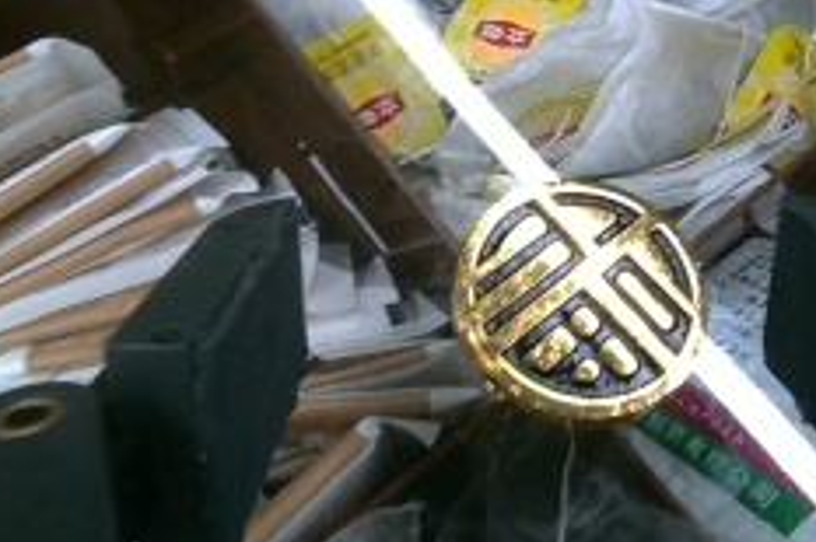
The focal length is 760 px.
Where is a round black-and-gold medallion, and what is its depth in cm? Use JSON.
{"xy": [579, 291], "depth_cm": 9.7}
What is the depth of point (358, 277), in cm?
15.2
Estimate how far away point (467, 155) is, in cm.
14.9
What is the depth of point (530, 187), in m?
0.10
